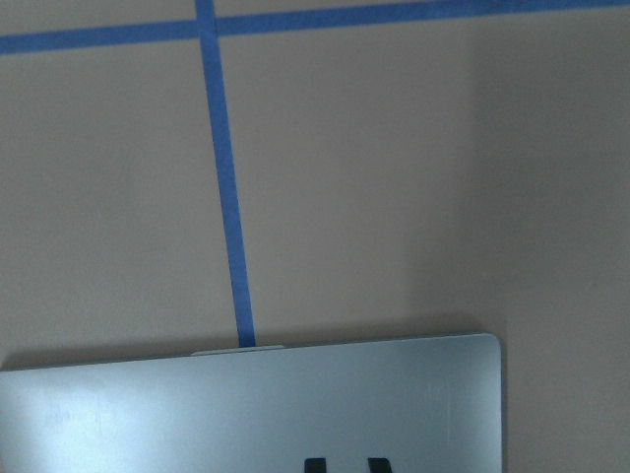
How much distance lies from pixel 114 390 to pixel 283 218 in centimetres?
13.6

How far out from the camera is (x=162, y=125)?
236 millimetres

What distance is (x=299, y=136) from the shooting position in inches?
9.37

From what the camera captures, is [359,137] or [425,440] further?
[425,440]

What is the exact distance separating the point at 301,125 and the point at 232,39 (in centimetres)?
5.4

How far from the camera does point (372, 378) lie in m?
0.26

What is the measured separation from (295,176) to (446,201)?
8.2 cm

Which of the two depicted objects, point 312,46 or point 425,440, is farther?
point 425,440

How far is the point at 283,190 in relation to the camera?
24.3cm

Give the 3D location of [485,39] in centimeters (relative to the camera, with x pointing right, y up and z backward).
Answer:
(8.6, 10.1, -23.1)

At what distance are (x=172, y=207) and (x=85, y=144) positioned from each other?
0.05 m

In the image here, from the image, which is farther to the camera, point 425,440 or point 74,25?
point 425,440

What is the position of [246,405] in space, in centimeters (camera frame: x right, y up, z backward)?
(-3.9, -9.4, -25.8)

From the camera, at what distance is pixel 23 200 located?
0.793ft

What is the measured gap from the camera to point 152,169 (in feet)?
0.79

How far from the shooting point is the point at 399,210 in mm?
246

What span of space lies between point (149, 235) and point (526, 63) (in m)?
0.22

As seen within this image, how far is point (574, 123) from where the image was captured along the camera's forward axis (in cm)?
23.9

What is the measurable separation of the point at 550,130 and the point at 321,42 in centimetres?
12.8

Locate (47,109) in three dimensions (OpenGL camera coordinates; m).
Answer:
(-0.137, 0.066, -0.233)

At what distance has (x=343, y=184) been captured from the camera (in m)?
0.24
